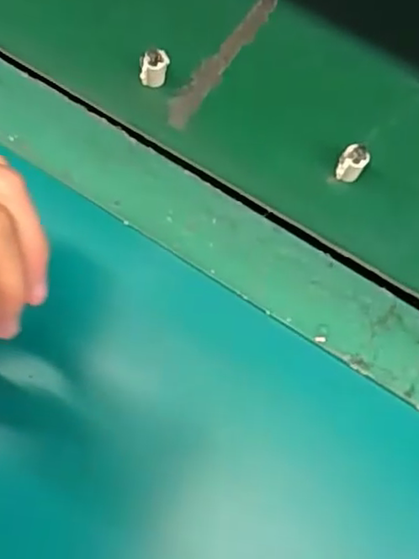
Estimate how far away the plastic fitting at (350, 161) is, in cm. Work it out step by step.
Edge pixels: (364, 145), (338, 181)
Actual span: about 2.6 cm
Span in the image = sqrt((364 - 338)^2 + (181 - 145)^2) = 44 px
Focal length: about 660 px
Distance from the camera = focal length * actual span / span in the image = 660 * 2.6 / 44 = 39.0 cm
